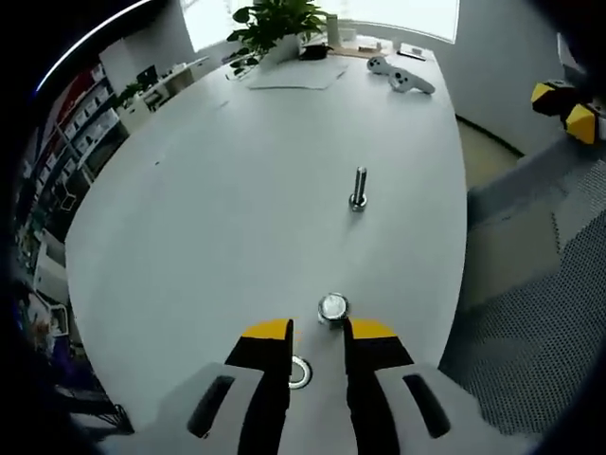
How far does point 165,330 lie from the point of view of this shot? It's about 176mm away.
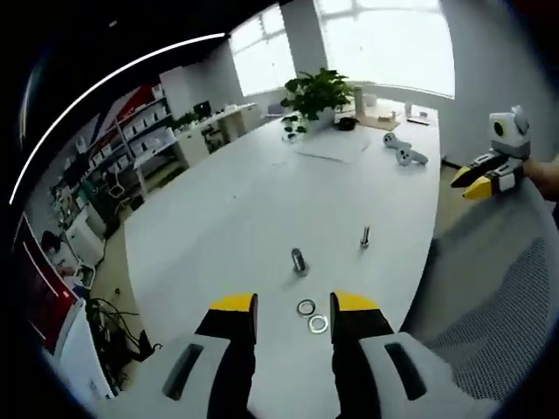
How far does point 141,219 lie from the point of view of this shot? It's about 688mm away.
